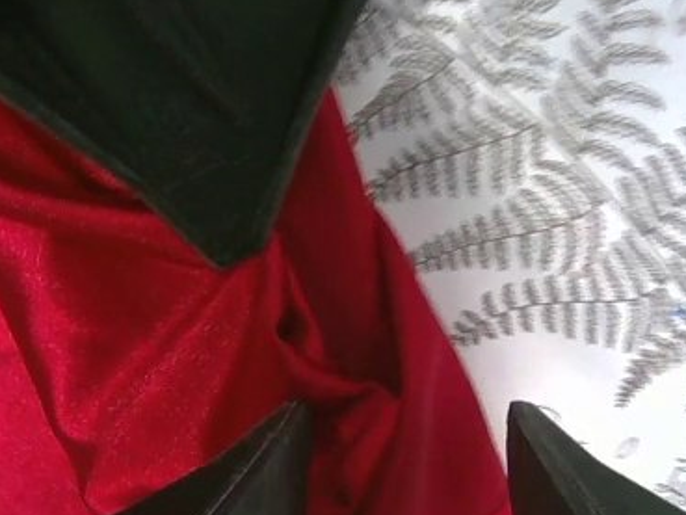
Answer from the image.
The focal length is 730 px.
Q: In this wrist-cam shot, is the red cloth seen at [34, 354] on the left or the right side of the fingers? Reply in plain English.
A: Aligning the TCP with the red cloth seen at [34, 354] requires a shift to the left.
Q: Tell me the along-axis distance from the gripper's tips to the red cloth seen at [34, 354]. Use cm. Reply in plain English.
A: The forward distance from the fingertips along the approach axis to the red cloth seen at [34, 354] is 1.9 cm.
